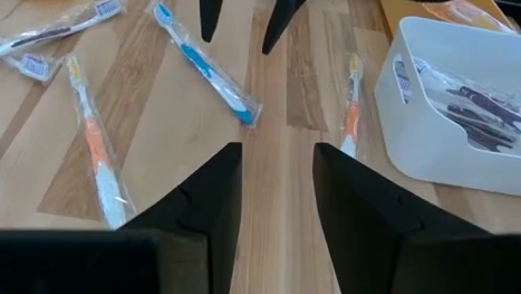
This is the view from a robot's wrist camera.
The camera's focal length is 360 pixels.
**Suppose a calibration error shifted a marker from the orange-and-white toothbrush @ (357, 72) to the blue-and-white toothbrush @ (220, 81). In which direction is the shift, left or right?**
Left

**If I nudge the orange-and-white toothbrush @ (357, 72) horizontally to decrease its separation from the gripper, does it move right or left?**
Left

